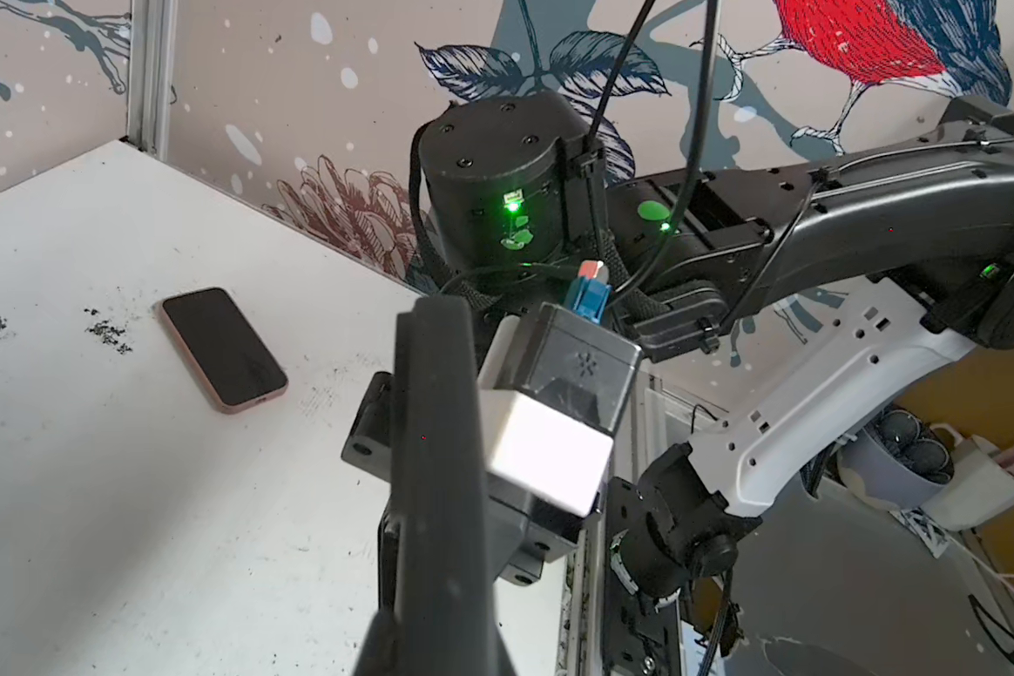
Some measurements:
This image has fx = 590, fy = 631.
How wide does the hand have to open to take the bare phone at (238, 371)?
~3in.
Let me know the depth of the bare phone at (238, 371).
~23in.
